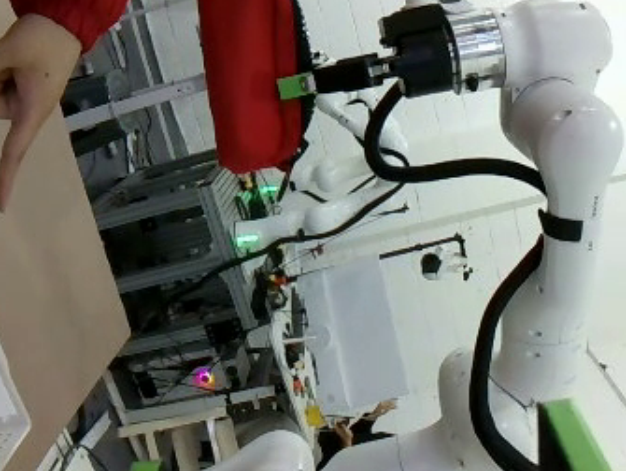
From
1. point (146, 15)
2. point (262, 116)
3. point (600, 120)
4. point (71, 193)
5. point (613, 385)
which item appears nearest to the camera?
point (600, 120)

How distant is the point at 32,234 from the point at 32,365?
7.04 inches

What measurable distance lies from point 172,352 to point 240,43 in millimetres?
2407

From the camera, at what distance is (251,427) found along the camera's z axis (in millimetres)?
3129

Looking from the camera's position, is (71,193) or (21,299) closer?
(21,299)

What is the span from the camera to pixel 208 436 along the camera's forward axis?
10.309 feet

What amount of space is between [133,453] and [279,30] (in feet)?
8.82

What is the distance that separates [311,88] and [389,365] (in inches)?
87.25

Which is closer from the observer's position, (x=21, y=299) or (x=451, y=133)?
(x=21, y=299)

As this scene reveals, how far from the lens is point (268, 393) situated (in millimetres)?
2878

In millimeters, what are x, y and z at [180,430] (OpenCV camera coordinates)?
(-626, 912, 3059)

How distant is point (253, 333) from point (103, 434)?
0.78m

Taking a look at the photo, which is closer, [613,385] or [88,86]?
[88,86]

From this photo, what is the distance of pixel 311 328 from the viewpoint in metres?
2.76

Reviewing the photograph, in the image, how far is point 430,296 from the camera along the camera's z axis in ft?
15.29

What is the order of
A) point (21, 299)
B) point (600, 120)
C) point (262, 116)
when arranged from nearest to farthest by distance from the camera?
1. point (600, 120)
2. point (262, 116)
3. point (21, 299)

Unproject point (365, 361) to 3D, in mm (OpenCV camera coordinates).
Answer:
(213, 517, 2751)

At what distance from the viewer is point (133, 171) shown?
3285mm

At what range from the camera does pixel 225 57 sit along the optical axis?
2.128ft

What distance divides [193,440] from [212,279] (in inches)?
35.14

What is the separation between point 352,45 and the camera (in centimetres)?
428.7

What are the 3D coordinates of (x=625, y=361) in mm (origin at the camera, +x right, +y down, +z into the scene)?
(2324, 937, 4646)

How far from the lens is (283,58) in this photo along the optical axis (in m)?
0.67
